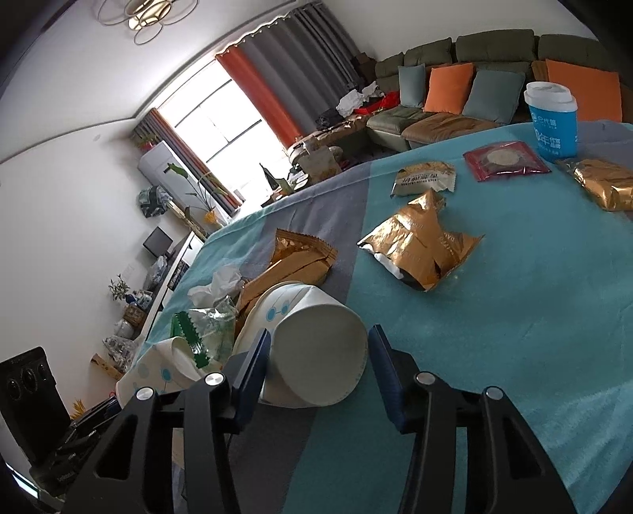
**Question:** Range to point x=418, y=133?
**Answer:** 3.8 feet or so.

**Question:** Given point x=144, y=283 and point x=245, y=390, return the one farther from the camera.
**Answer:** I'd go with point x=144, y=283.

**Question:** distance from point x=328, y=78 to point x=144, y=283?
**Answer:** Around 11.7 feet, point to point.

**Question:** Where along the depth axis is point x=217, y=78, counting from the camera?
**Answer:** It's about 8.3 feet away.

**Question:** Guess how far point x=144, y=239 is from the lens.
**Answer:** The camera is 7.7 feet from point x=144, y=239.

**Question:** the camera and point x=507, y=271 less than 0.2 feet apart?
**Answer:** No

